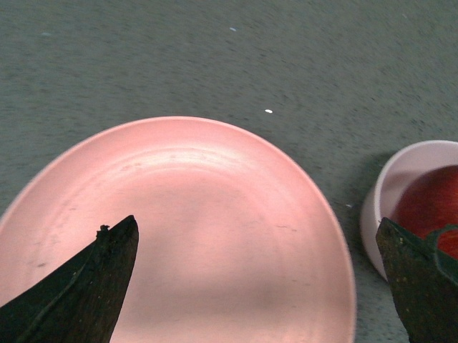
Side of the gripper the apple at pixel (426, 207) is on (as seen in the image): right
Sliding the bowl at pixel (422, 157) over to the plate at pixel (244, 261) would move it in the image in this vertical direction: down.
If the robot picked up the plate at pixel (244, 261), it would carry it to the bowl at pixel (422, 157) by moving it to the right in the frame.
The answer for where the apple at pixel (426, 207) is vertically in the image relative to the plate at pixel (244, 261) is up.
